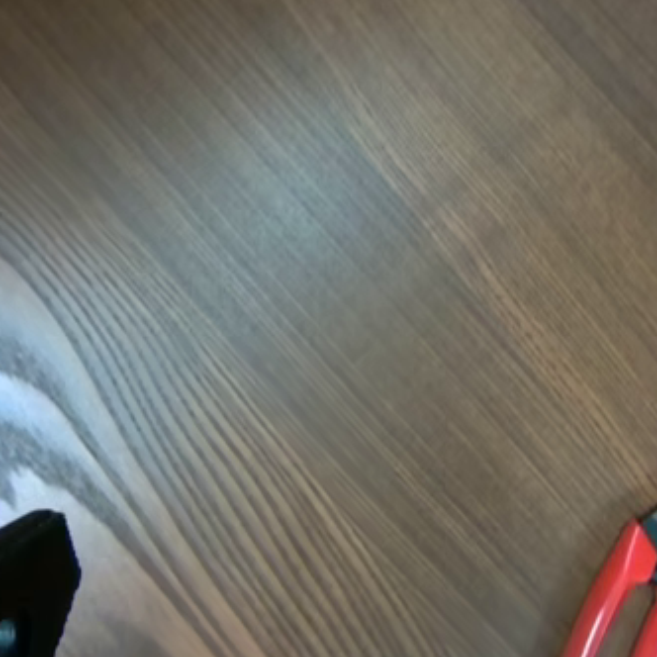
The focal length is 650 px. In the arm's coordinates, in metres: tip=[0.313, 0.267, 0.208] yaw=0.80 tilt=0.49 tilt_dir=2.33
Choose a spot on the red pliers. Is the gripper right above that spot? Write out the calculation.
Red pliers: at (640, 566)
Spot straight below the gripper: (371, 399)
Offset right in the picture ≈ 0.130 m
Offset up in the picture ≈ -0.078 m
Picture right, in the arm's axes = (cos(yaw), sin(yaw)) = (cos(0.80), sin(0.80)) = (0.697, 0.717)
Picture up, in the arm's axes = (-sin(yaw), cos(yaw)) = (-0.717, 0.697)
Move = offset right × picture right + offset up × picture up = 0.130 × (0.697, 0.717) + (-0.078) × (-0.717, 0.697) = (0.147, 0.039) m
Goal = tip + move = (0.313, 0.267) + (0.147, 0.039) = (0.460, 0.306) m
Distance to move = √(0.147² + 0.039²) = 0.152 m
Lined up (within 0.02 m)? 0.152 ≥ 0.02, so no
